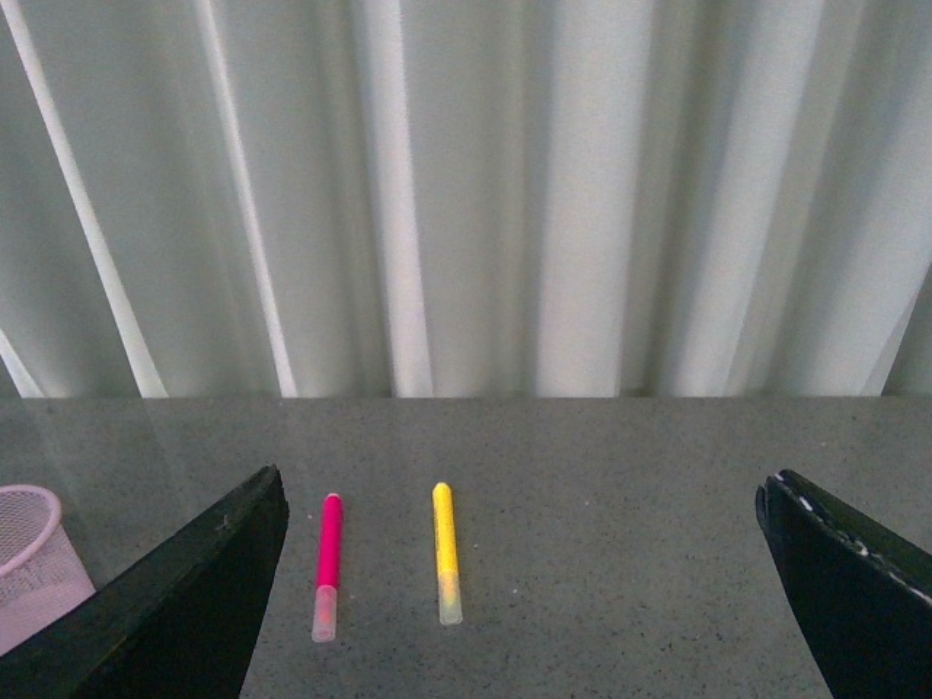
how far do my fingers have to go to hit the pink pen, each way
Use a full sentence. My fingers reach the pink pen once I move 11.3cm left, 28.1cm down and 22.0cm forward.
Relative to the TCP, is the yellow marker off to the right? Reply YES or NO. NO.
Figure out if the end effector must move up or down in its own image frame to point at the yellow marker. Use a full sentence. In my own camera frame, to point at the yellow marker I have to go down.
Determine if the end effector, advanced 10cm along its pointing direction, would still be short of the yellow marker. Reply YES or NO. YES.
